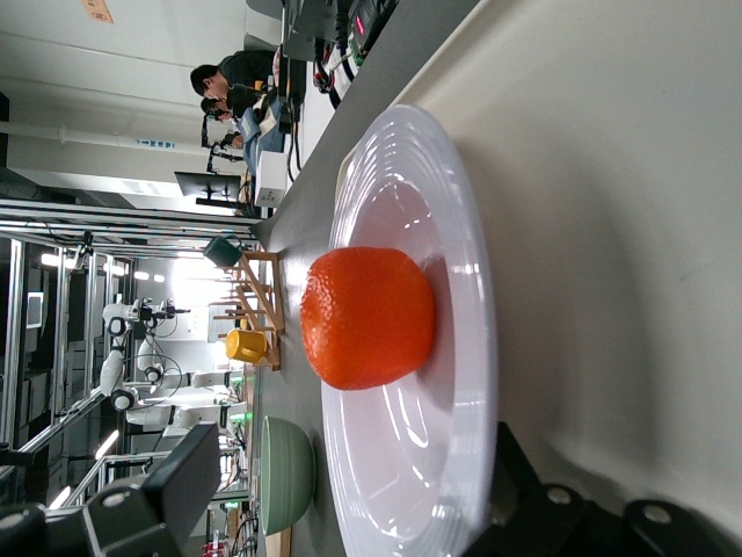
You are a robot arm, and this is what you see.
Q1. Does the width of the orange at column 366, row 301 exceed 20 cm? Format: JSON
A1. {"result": false}

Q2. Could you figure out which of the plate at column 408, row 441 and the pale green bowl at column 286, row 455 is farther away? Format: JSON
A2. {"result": "pale green bowl"}

